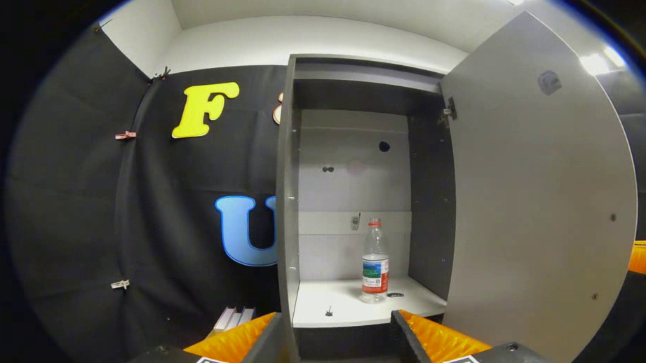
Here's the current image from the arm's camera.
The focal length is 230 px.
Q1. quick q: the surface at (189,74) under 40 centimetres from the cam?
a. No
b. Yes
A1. a. No

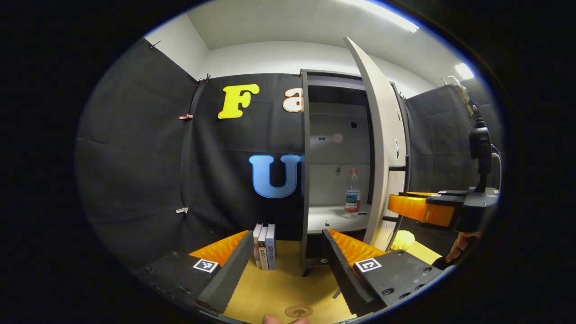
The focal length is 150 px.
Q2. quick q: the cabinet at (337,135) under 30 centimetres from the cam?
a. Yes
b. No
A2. b. No

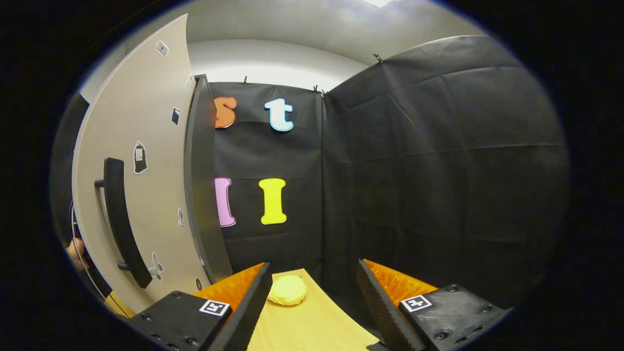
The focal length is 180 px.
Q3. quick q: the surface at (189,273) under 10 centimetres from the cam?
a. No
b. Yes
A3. a. No

